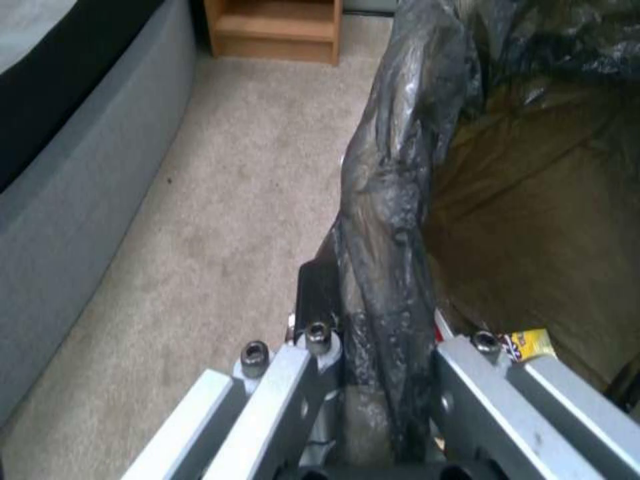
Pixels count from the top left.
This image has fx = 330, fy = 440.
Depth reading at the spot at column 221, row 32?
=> Looks like 1091 millimeters.
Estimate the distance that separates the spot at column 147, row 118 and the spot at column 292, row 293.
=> 469 millimeters or so.
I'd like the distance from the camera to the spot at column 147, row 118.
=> The depth is 761 millimeters.
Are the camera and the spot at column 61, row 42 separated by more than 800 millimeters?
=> no
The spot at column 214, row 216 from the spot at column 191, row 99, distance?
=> My estimate is 386 millimeters.
